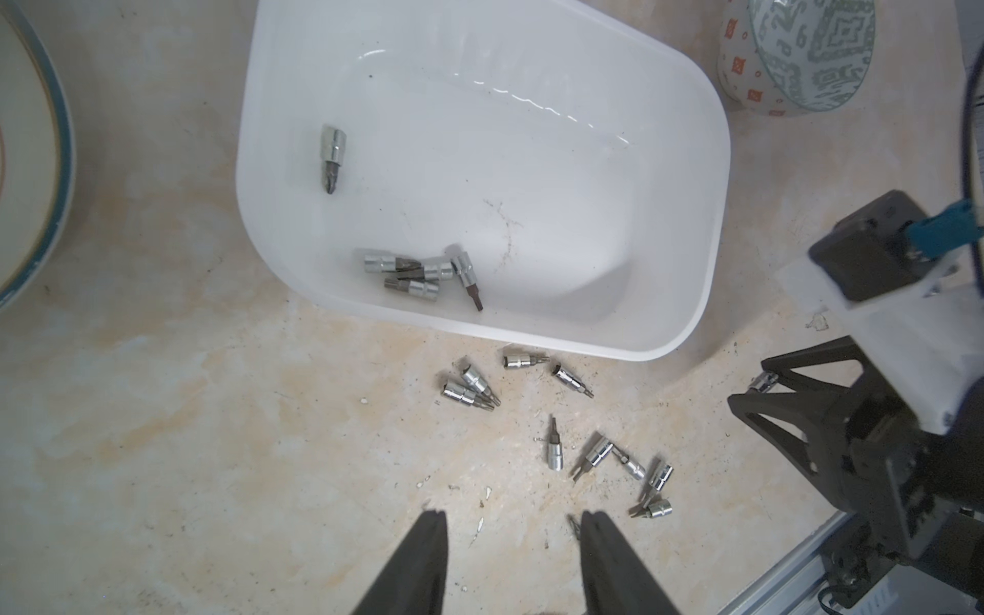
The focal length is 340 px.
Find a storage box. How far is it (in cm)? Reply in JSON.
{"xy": [532, 186], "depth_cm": 23.7}
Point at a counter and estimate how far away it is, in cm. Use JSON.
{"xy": [213, 427], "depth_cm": 19.4}
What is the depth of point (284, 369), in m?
0.203
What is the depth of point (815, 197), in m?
0.316
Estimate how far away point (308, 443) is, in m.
0.208
